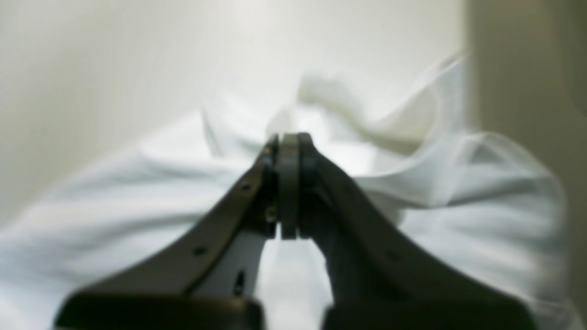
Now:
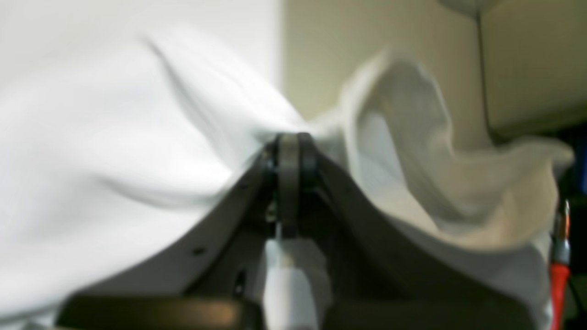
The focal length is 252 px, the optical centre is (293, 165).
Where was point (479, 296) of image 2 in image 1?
on the gripper
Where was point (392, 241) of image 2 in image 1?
on the gripper
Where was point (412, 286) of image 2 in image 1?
on the gripper
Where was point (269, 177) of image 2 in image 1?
on the gripper
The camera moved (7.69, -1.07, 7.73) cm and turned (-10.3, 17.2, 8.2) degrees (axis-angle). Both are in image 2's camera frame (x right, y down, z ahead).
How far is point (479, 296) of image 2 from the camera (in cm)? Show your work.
Match in image 1: it moves with the camera, so can't triangulate
Depth by eye ≈ 4.7 cm
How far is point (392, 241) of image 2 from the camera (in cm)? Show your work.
Match in image 1: it moves with the camera, so can't triangulate
Depth by eye ≈ 6.1 cm
